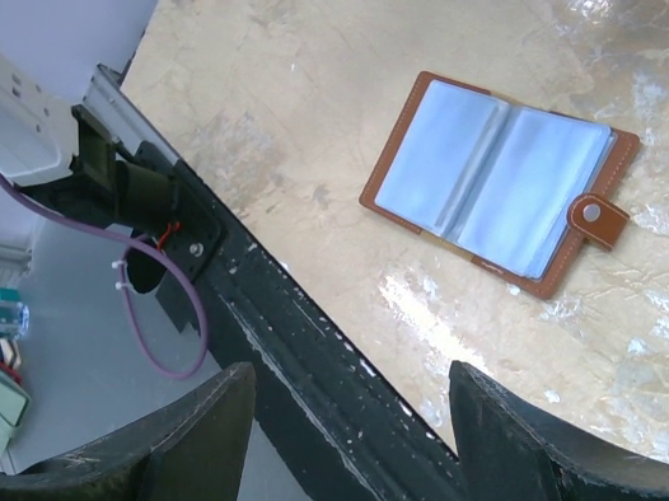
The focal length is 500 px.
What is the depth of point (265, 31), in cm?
48.0
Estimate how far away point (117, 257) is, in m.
0.588
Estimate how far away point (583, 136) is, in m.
0.285
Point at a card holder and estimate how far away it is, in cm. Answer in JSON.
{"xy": [509, 181], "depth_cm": 30.9}
